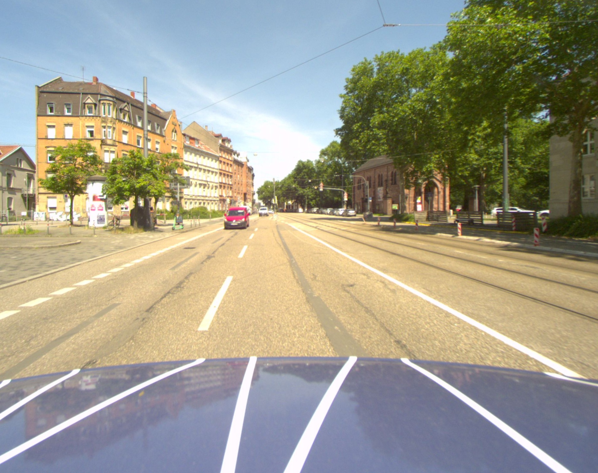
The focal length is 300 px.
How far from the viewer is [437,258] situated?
10342 mm

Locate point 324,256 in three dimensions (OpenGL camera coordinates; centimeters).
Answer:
(75, -65, -1040)

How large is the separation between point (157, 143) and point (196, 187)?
14531 mm

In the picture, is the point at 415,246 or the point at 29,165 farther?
the point at 29,165

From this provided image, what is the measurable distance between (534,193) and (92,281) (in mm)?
83148

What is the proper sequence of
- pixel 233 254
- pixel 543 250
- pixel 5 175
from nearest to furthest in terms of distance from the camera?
1. pixel 233 254
2. pixel 543 250
3. pixel 5 175

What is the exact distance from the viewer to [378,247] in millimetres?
12699

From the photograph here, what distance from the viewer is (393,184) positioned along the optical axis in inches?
2191

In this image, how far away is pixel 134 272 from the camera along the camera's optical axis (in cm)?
776

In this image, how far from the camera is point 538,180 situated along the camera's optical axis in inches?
2584

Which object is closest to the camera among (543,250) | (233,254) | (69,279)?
(69,279)

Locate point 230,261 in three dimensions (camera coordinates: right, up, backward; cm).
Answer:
(-223, -79, -924)

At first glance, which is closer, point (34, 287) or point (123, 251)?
point (34, 287)

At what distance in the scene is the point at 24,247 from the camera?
1142 cm

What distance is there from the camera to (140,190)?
701 inches

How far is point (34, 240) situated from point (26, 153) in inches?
1524

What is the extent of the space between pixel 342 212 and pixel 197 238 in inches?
1857

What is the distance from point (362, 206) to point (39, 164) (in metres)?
58.4

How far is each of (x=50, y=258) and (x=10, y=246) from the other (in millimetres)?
4223

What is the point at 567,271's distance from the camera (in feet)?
28.8

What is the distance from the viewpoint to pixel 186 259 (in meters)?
9.82

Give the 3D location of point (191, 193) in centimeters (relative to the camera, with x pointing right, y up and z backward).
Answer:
(-2297, 910, -5897)

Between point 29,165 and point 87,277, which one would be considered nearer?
point 87,277
